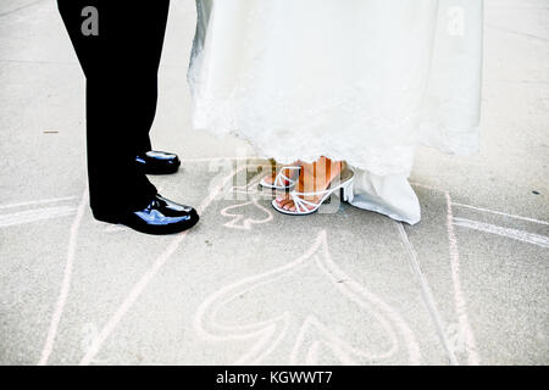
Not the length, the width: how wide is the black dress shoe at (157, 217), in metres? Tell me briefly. 0.10 meters
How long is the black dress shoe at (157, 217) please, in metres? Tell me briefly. Maybe 0.26 meters.
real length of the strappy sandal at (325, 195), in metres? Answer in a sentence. I'd say 0.24 meters.
